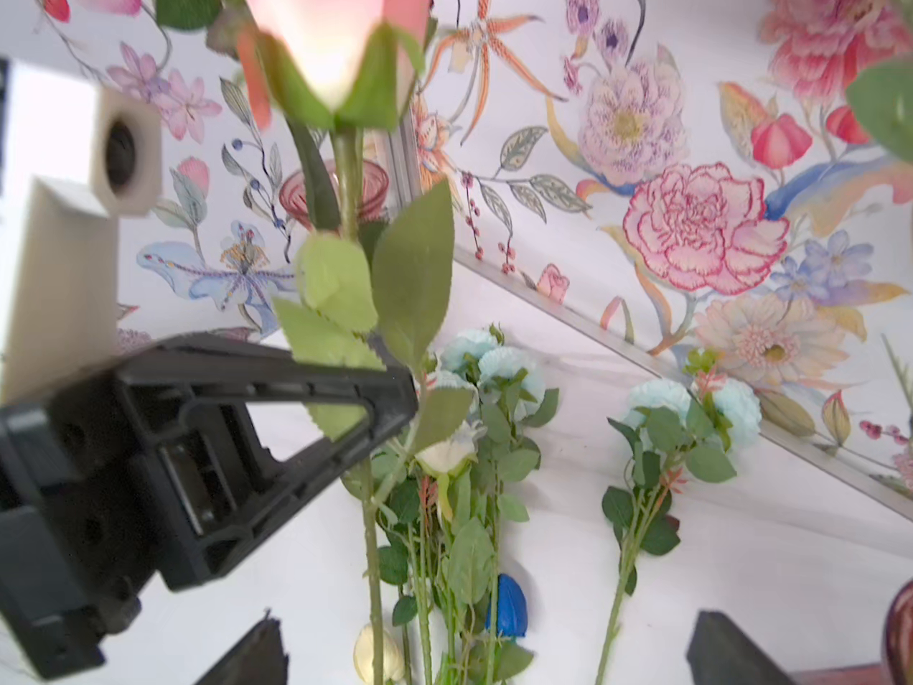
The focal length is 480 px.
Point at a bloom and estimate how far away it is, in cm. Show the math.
Location: (699, 230)
Endpoints: (668, 168), (745, 290)
Apparent span = sqrt((745 - 668)**2 + (290 - 168)**2) = 144 px
Physical span ~ 13.2 cm
Distance from the camera = focal length * physical span / apparent span = 480 * 13.2 / 144 = 44.0 cm
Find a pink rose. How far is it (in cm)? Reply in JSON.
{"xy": [321, 6], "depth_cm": 10.8}
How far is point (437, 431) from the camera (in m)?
0.176
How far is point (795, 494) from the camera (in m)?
0.457
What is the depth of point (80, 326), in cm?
13.5
